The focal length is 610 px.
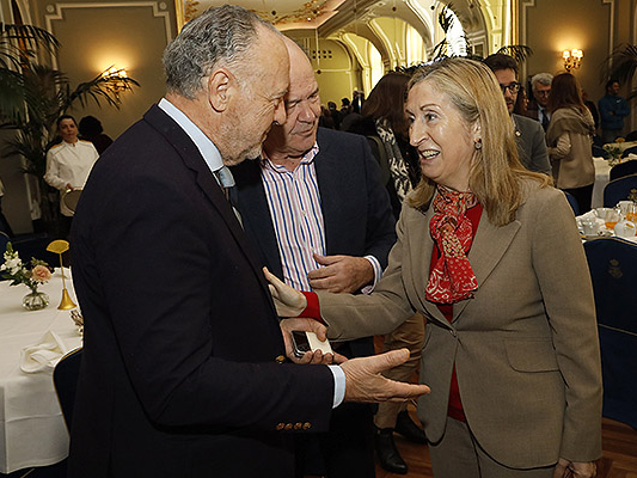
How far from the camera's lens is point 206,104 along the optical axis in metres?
1.18

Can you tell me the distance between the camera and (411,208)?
1.82 meters

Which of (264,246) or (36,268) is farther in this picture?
(36,268)

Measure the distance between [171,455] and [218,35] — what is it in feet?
2.71

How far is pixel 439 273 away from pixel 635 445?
219 cm

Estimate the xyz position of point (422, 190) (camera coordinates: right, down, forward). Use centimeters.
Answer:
(31, -14, 180)

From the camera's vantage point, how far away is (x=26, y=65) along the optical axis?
8.21 metres

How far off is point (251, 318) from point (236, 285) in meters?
0.09

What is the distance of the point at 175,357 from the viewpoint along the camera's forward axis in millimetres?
1031

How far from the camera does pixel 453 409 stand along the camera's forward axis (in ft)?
5.54

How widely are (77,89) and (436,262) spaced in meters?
9.27

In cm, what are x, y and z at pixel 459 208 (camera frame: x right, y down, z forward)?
(38, -8, 165)

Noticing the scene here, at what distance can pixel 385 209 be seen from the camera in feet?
7.26

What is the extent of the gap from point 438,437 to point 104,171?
1157 mm

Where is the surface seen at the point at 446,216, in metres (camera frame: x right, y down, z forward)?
(0.35, -0.06, 1.66)

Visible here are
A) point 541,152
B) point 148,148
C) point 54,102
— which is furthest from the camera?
point 54,102

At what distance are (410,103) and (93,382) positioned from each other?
41.1 inches

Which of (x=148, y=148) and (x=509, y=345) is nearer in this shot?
(x=148, y=148)

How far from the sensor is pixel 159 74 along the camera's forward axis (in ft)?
33.9

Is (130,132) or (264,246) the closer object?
(130,132)

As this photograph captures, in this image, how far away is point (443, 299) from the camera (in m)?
1.60

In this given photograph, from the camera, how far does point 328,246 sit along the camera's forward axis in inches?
79.5

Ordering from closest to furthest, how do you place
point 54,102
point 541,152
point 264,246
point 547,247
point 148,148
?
point 148,148
point 547,247
point 264,246
point 541,152
point 54,102
